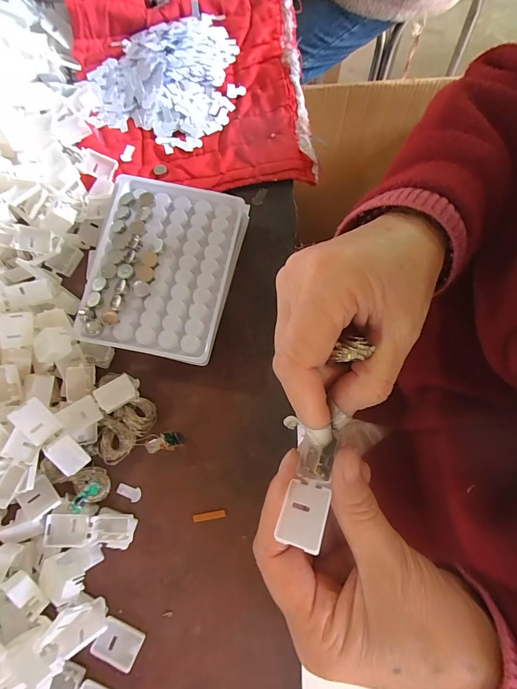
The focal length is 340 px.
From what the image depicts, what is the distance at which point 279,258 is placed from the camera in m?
0.279

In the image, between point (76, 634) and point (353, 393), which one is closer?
point (353, 393)

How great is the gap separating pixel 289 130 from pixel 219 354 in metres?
0.212

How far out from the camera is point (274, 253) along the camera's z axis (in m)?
0.280

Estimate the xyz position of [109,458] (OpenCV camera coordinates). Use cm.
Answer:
(-10.4, 8.0, 24.2)

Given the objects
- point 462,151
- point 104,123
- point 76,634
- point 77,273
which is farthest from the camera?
point 104,123

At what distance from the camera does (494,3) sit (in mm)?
1315

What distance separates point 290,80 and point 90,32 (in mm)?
207

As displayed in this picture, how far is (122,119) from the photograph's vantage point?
323 millimetres

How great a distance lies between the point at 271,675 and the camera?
21.1 centimetres

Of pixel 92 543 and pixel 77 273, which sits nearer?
pixel 92 543

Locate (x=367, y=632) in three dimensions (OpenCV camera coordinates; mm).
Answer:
(44, 117, 141)

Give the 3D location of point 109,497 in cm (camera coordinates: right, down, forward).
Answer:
(-10.5, 10.7, 24.2)

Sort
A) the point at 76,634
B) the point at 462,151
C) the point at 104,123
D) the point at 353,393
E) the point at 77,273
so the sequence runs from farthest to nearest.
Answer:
the point at 104,123
the point at 77,273
the point at 76,634
the point at 462,151
the point at 353,393

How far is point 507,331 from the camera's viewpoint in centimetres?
19.5

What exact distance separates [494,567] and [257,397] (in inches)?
8.89

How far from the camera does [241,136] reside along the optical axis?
31.1 centimetres

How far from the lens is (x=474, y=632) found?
14.0 centimetres

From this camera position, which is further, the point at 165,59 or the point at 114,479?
the point at 165,59

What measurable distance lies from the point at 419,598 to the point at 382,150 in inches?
32.41

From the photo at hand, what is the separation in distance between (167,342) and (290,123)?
0.228 m

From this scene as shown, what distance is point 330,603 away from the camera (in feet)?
0.484

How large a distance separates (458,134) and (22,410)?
0.998ft
